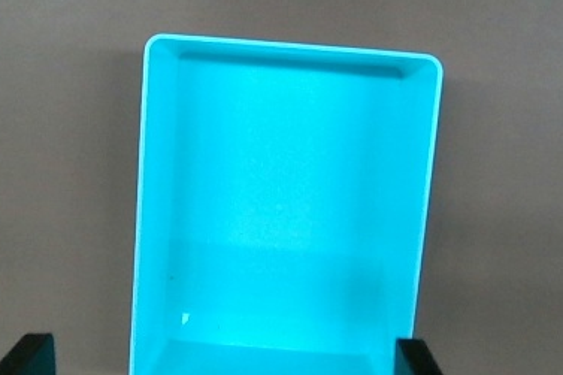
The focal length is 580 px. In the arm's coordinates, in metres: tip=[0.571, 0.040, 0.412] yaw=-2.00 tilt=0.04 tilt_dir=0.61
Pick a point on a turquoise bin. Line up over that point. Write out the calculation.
Turquoise bin: at (285, 70)
Where the gripper would land: (267, 159)
Error right in the picture: about 0.019 m
Error up in the picture: about 0.088 m
Picture right, in the arm's axes = (cos(yaw), sin(yaw)) = (cos(-2.00), sin(-2.00)) = (-0.416, -0.909)
Picture up, in the arm's axes = (-sin(yaw), cos(yaw)) = (0.909, -0.416)
Move = error right * picture right + error up * picture up = 0.019 * (-0.416, -0.909) + 0.088 * (0.909, -0.416) = (0.072, -0.054) m
New position = tip + move = (0.571, 0.040) + (0.072, -0.054) = (0.643, -0.014) m
Length of the move = sqrt(0.072^2 + (-0.054)^2) = 0.090 m
Lined up before the move (within 0.02 m)? 0.090 >= 0.02, so no
